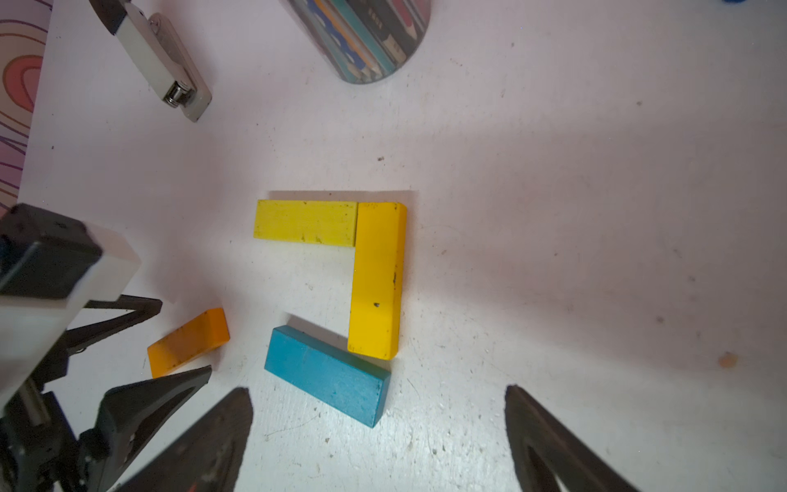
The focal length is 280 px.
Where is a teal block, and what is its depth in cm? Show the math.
Position in the image: (326, 374)
Edge pixels: (269, 344), (385, 402)
Apparent size = √((385 − 269)² + (402 − 344)²) = 130 px
Physical size ≈ 9.2 cm
Depth = focal length × physical size ÷ apparent size = 280 × 9.2 ÷ 130 = 19.8 cm
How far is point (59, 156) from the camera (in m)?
0.387
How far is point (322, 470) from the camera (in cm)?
19.4
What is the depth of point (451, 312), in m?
0.173
